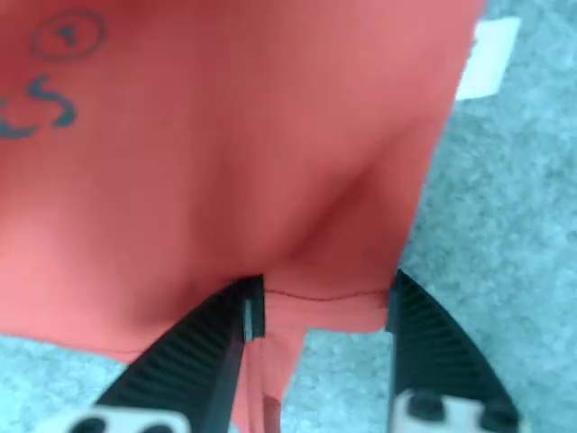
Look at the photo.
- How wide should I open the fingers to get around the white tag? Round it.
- 1 centimeter
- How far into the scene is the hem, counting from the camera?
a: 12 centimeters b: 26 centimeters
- a
